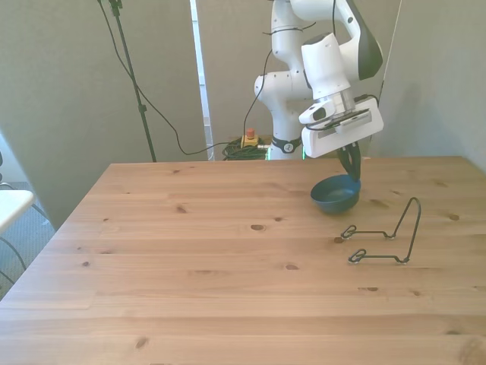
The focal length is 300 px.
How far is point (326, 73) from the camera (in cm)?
64.5
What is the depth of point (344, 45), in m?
0.714
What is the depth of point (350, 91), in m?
0.667
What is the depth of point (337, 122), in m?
0.694
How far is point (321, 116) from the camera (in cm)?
66.9
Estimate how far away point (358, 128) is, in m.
0.704
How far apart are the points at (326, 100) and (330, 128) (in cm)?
6.7
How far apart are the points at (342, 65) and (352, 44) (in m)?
0.093
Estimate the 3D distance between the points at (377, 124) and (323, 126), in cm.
14.1
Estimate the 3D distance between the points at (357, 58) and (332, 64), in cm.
9.6
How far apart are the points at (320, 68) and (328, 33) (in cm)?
7.6
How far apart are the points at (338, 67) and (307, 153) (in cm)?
19.7
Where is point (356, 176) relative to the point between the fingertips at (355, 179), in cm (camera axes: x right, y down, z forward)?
-0.2, -0.9, -0.9
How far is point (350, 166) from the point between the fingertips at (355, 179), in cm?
4.5
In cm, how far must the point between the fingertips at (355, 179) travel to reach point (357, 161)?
4.9
